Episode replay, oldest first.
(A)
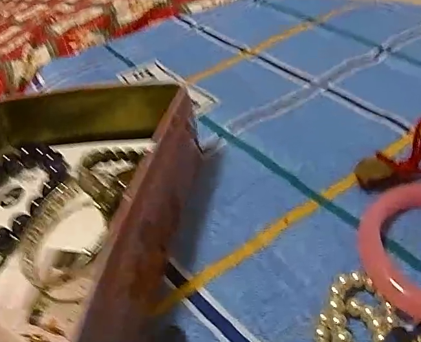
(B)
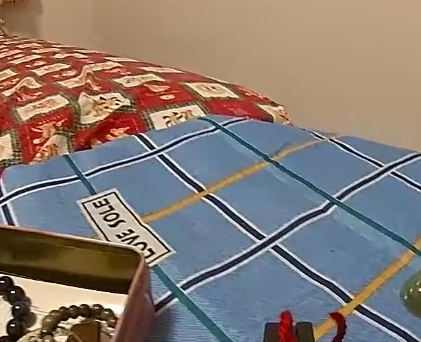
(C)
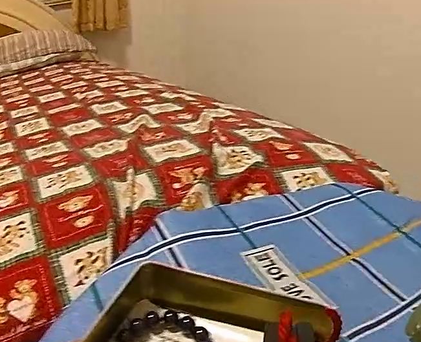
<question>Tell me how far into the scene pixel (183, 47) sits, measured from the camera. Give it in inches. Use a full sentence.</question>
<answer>From the viewpoint of this photo, pixel (183, 47) is 100.1 in away.</answer>
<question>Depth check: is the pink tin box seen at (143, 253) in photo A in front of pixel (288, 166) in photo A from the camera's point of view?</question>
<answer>yes</answer>
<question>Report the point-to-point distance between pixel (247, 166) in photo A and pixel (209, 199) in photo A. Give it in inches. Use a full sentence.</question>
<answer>The vector from pixel (247, 166) in photo A to pixel (209, 199) in photo A has a length of 1.2 in.</answer>
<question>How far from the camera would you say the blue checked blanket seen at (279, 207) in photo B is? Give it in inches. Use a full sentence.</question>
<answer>Seen from the camera, the blue checked blanket seen at (279, 207) in photo B lies at a depth of 12.5 in.</answer>
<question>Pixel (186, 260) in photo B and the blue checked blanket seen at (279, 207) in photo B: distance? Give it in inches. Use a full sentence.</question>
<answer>A straight line from pixel (186, 260) in photo B to the blue checked blanket seen at (279, 207) in photo B would be 3.6 in long.</answer>
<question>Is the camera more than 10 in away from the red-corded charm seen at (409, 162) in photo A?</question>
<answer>no</answer>
